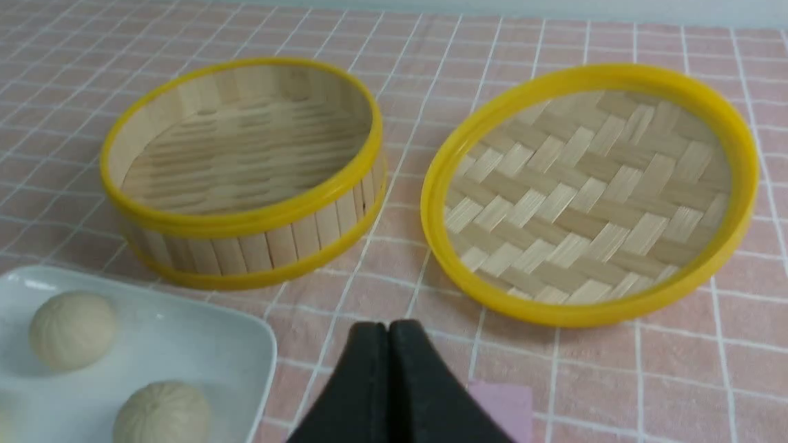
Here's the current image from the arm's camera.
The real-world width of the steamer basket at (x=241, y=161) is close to 20.3 centimetres.
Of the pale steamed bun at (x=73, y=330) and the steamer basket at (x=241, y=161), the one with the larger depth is the steamer basket.
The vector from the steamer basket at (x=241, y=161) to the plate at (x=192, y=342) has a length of 17.2 centimetres.
